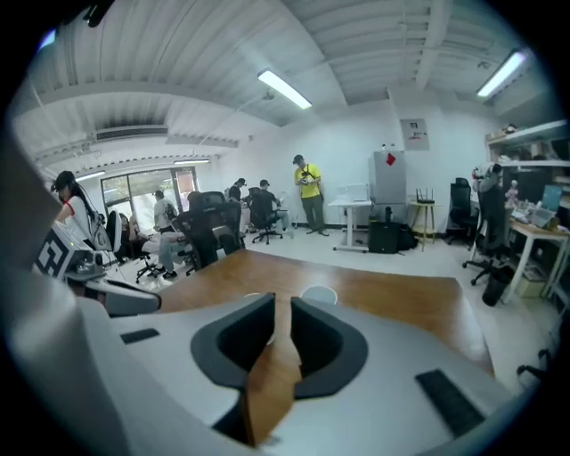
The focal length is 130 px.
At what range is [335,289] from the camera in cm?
37.7

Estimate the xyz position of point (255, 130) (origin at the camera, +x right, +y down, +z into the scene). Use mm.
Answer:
(-798, -2697, 3297)

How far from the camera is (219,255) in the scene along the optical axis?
1.073 m

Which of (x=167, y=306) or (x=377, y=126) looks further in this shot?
(x=377, y=126)

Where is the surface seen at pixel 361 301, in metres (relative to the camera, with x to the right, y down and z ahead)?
(0.214, 0.209, 0.313)

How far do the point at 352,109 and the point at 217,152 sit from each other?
4.330 m

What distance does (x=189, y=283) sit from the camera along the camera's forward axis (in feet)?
1.568

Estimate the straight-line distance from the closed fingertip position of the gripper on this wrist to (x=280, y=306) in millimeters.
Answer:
297

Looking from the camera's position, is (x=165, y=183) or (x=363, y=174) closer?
(x=363, y=174)

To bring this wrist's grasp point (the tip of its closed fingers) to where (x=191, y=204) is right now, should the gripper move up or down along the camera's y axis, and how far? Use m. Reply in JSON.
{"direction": "up", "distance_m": 0.221}

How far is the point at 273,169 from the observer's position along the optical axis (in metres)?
3.515

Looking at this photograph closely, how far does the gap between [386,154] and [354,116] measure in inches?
48.56

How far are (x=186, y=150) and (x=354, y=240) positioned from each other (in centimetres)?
525.5

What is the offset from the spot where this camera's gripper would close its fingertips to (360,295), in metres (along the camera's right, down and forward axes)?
(0.230, 0.148, 0.228)

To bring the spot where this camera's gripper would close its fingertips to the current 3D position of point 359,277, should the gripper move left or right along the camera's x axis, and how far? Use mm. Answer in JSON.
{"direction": "right", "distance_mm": 267}

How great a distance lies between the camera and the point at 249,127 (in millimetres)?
3091

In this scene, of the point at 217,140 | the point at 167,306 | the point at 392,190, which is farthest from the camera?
the point at 217,140

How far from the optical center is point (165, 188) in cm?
378.2

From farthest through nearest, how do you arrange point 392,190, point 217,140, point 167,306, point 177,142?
point 217,140
point 177,142
point 392,190
point 167,306

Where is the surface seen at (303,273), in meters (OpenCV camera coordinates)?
(0.074, 0.180, 0.486)

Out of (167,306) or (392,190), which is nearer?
(167,306)

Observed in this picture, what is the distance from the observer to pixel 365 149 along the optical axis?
87.00 inches

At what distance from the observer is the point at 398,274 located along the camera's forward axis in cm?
36.8

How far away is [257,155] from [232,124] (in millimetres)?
1142

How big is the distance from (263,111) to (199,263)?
3.228 m

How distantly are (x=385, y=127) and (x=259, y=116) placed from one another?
2.584 meters

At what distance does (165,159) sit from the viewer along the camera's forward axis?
10.942 ft
